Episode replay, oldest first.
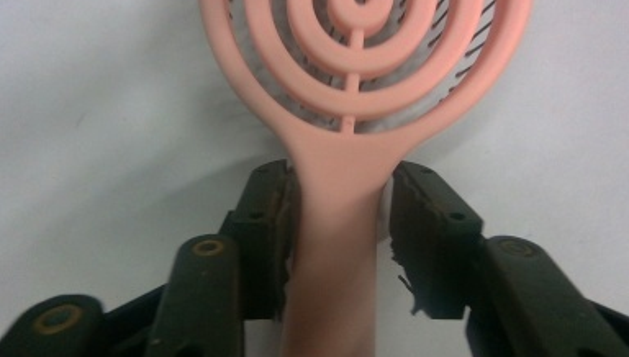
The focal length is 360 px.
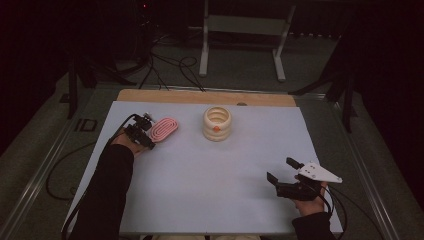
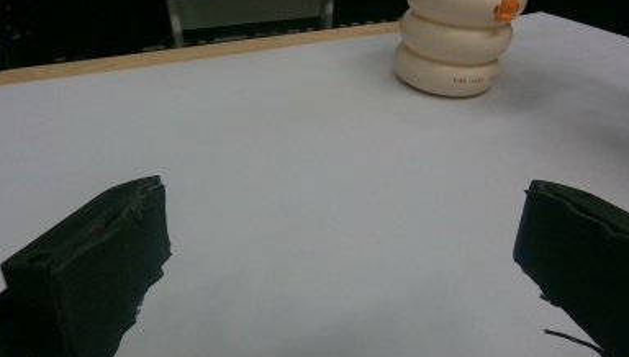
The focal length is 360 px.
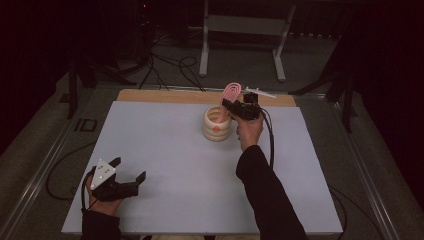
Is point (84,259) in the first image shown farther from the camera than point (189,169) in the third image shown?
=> no
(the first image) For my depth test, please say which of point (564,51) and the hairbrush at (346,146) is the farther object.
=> point (564,51)
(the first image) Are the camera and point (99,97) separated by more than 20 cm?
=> no
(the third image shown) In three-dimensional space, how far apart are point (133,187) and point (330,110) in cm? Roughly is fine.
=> 25 cm
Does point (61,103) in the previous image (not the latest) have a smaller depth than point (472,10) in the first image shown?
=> no
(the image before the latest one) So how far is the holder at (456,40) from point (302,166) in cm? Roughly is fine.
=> 18 cm
